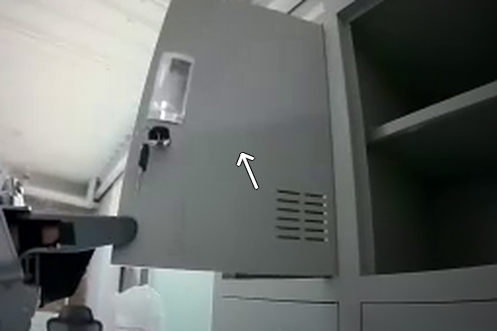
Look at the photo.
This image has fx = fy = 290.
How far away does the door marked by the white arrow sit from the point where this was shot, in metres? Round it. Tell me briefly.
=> It's about 0.34 m away.
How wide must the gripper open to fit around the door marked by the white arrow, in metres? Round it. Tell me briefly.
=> Around 0.25 m, I'd say.
